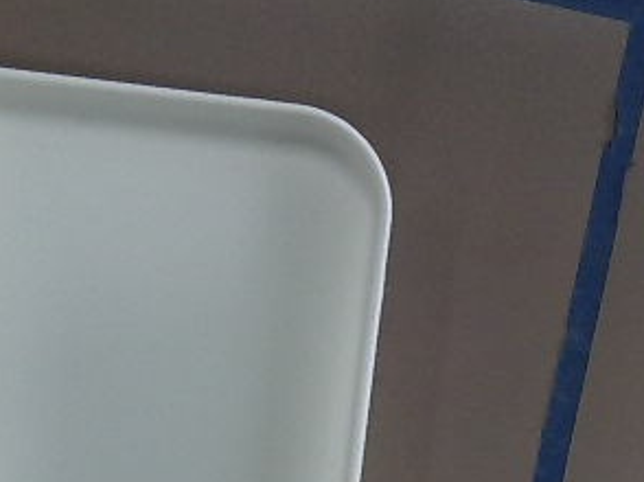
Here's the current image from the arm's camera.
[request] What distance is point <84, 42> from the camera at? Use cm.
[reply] approximately 35.2 centimeters
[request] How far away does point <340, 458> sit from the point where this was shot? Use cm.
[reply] approximately 33.4 centimeters
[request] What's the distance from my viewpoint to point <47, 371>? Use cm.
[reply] approximately 34.4 centimeters
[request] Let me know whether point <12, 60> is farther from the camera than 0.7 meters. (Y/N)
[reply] N
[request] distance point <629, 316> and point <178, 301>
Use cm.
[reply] approximately 15.1 centimeters
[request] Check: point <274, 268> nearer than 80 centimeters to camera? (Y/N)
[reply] Y
